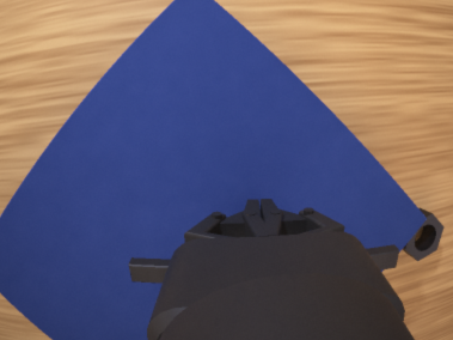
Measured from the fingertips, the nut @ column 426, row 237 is 187 millimeters away.
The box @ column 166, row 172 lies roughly 55 millimeters from the fingertips.
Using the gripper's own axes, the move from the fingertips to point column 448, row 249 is 203 millimeters to the right, 87 millimeters down and 80 millimeters forward.
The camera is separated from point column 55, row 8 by 218 millimeters.
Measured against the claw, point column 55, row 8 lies left.
